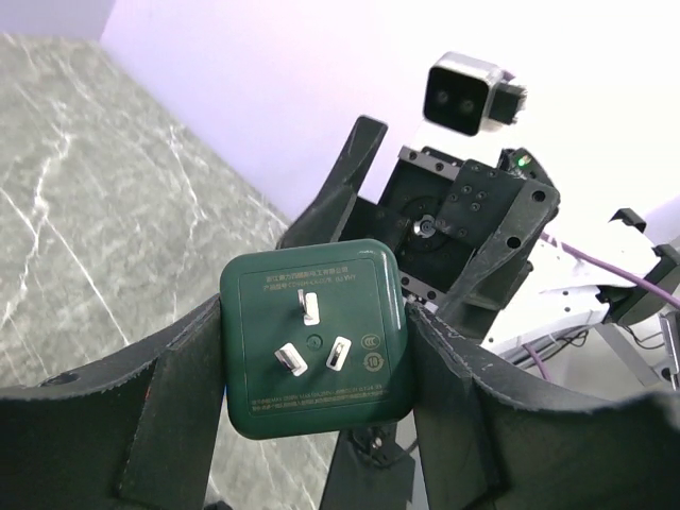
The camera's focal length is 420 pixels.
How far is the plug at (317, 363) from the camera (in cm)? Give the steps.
True size ~ 5.6 cm
Edge pixels: (304, 246), (325, 432)
Size in the image = sqrt((325 - 304)**2 + (432 - 246)**2) = 187 px
Depth = focal length * true size / size in the image = 420 * 5.6 / 187 = 12.6 cm
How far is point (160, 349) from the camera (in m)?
0.09
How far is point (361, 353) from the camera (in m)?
0.12
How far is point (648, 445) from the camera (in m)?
0.04
